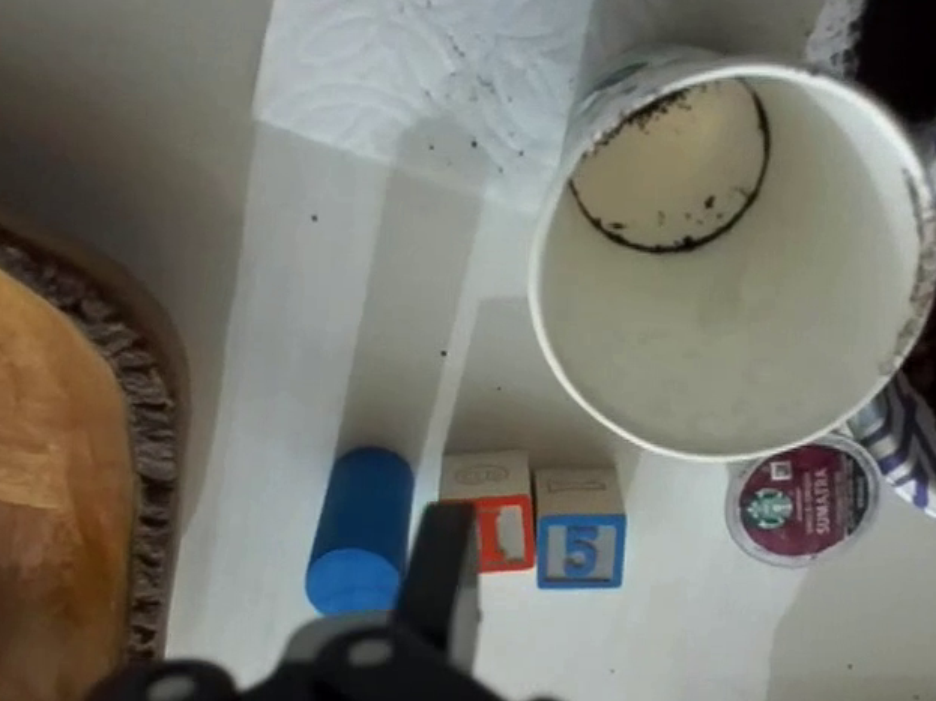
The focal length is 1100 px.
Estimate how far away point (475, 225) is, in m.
0.341
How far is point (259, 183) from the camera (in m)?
0.333
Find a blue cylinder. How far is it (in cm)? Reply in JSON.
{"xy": [356, 562], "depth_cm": 33.1}
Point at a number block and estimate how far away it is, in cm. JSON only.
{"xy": [577, 494], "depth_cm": 36.9}
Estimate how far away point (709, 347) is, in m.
0.300
